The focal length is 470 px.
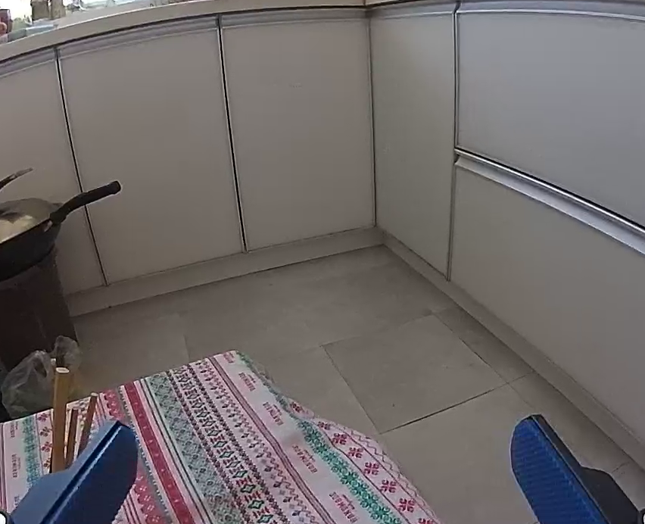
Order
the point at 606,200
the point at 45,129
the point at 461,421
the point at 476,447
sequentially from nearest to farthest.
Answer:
the point at 606,200
the point at 476,447
the point at 461,421
the point at 45,129

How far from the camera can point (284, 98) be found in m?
1.151

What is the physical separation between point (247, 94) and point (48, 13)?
905mm

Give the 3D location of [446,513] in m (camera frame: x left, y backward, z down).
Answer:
(-0.192, -0.626, 0.385)

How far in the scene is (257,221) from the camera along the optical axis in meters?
1.273

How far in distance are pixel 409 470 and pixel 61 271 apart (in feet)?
3.237

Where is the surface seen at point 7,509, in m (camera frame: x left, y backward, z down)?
(0.339, -0.360, 0.256)

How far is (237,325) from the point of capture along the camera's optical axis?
113.3 centimetres

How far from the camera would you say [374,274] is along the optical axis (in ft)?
4.318

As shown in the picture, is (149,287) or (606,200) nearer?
(606,200)

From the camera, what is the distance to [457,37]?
2.717ft

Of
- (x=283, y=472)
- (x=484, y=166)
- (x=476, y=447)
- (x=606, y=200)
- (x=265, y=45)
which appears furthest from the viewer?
(x=265, y=45)

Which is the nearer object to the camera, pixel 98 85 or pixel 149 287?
pixel 98 85

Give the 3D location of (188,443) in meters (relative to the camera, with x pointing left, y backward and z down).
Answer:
(0.143, -0.457, 0.192)

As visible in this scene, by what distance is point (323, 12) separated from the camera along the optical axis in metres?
1.087

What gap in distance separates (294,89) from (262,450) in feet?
3.117

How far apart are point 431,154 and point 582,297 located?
19.40 inches

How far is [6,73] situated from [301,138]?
0.789 m

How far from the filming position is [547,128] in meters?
0.682

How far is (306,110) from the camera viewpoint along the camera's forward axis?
1.184 meters

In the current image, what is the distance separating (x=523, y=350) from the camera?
3.001 feet

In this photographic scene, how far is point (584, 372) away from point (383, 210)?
775mm

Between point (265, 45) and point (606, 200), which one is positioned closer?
point (606, 200)
